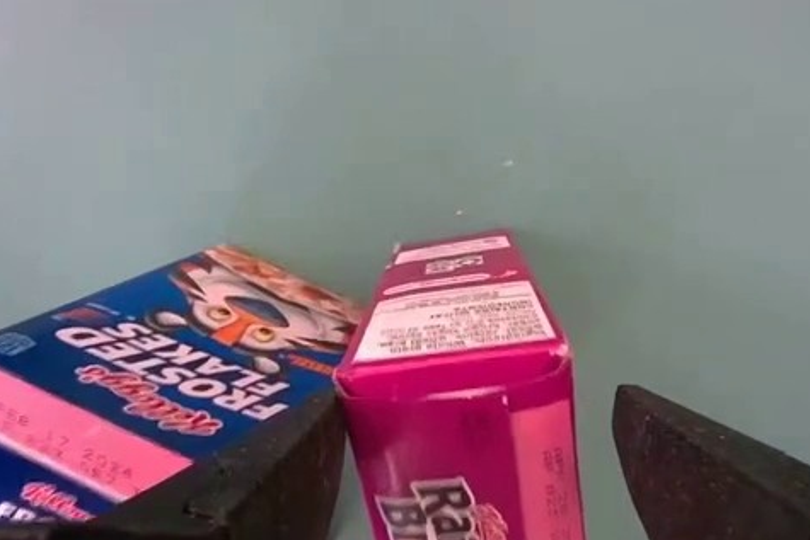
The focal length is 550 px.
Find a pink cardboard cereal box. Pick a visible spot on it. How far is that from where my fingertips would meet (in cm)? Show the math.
Where the fingertips would meet: pixel (482, 409), depth ≈ 11.0 cm
Pink cardboard cereal box: pixel (454, 375), depth ≈ 9.5 cm
Forward = object depth − fingertip depth = 9.5 − 11.0 = -1.5 cm
Right of the fingertips ≈ -0.6 cm
Down from the fingertips ≈ -0.8 cm
Total distance = √(forward² + right² + down²) = √((-1.5)² + (-0.6)² + (-0.8)²) = 1.8 cm
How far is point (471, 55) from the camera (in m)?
0.188
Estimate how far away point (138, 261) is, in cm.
22.6
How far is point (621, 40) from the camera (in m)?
0.182
